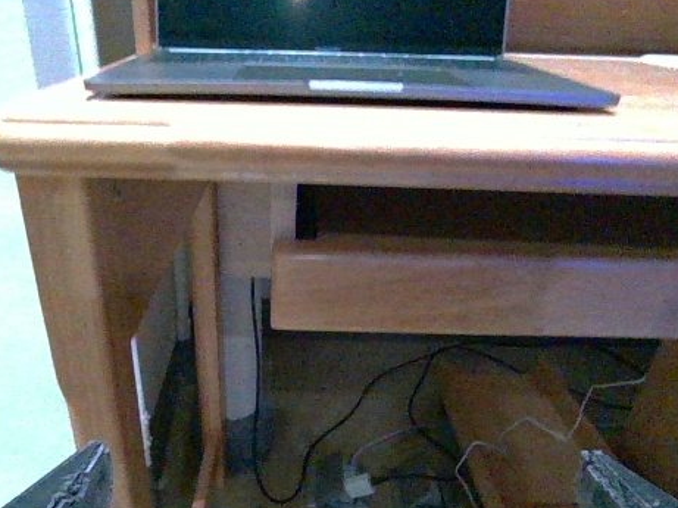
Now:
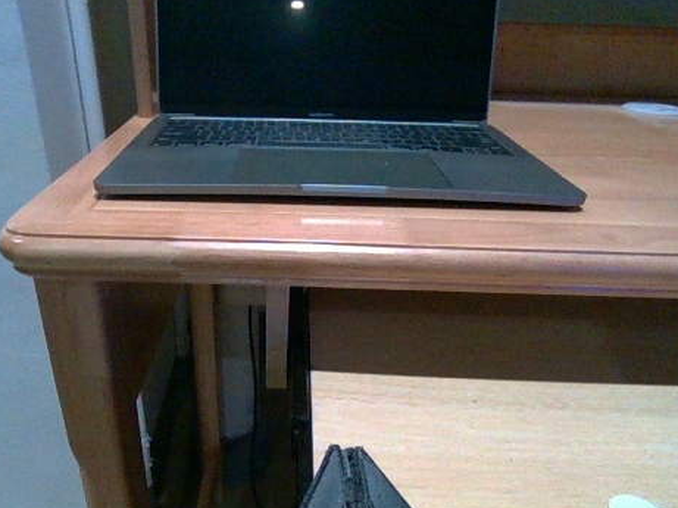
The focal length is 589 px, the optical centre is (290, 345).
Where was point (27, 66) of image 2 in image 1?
[20, 2]
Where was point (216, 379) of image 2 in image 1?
[218, 355]
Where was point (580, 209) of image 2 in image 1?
[611, 113]
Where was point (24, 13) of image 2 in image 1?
out of view
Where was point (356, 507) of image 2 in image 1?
on the gripper
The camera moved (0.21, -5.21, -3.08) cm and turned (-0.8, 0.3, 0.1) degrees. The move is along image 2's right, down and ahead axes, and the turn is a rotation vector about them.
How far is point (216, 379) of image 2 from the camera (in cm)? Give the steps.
Match in image 1: (218, 355)
Lens distortion: small
Corrected for the turn = (218, 355) rotated by (0.8, -0.3, -0.1) degrees = (215, 347)
Disparity in y = 347 - 379 = -32 px
Pixels from centre = 347 - 345 = 2 px
Depth = (focal length * move down - pixels from centre * move ahead) / disparity = (589 * (-5.21) - 2 * (-3.08)) / (-32) = (-3068.69 - (-6.16)) / (-32) = -3062.53 / (-32) = 95.7 cm
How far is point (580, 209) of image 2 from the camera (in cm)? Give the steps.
Match in image 1: (611, 113)
Lens distortion: small
Corrected for the turn = (611, 113) rotated by (0.8, -0.3, -0.1) degrees = (608, 104)
Disparity in y = 104 - 209 = -105 px
Pixels from centre = 104 - 345 = -241 px
Depth = (focal length * move down - pixels from centre * move ahead) / disparity = (589 * (-5.21) - (-241) * (-3.08)) / (-105) = (-3068.69 - 742.28) / (-105) = -3810.97 / (-105) = 36.3 cm
